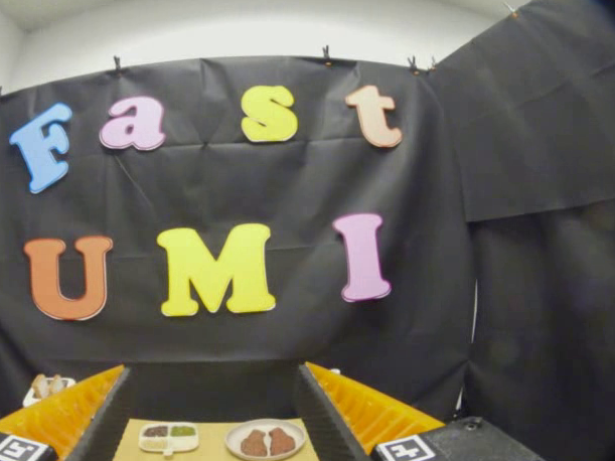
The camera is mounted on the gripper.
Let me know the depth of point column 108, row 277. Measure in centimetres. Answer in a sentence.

The estimated depth of point column 108, row 277 from the camera is 84.6 cm.

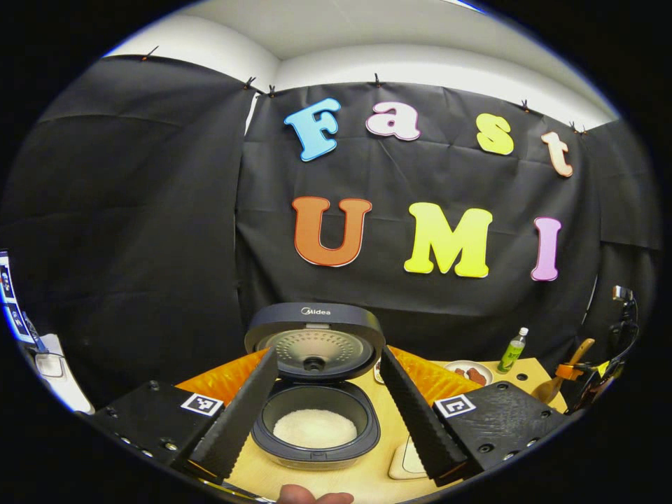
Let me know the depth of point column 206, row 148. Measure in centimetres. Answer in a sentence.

The estimated depth of point column 206, row 148 from the camera is 68.7 cm.

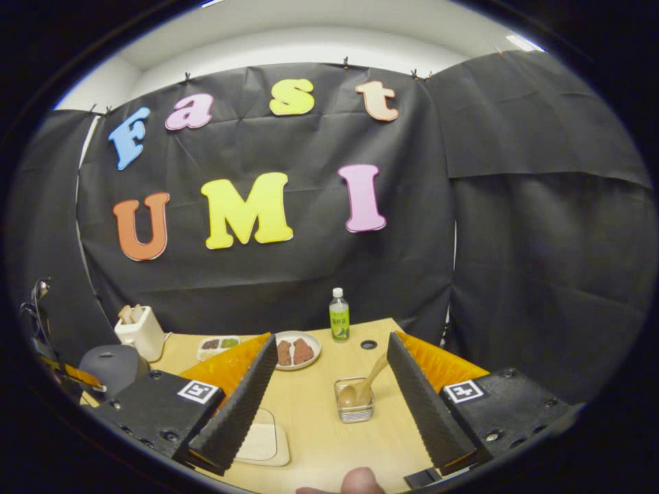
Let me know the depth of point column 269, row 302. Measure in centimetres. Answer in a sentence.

The estimated depth of point column 269, row 302 from the camera is 85.4 cm.

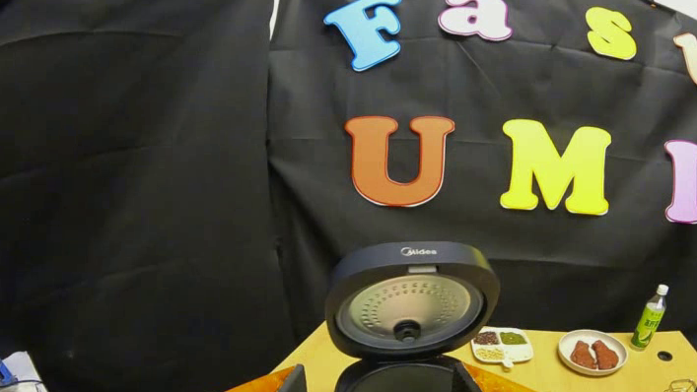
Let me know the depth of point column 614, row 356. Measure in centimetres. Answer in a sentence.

The estimated depth of point column 614, row 356 from the camera is 41.6 cm.

